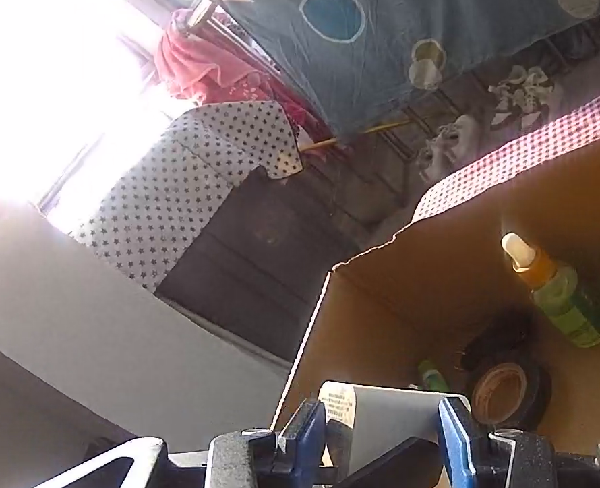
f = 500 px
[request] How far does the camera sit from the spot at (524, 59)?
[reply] 1.34 m
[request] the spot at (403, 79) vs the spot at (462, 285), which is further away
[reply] The spot at (403, 79)
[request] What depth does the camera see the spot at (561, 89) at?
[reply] 1.25 m
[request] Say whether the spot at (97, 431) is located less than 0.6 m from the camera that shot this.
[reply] No
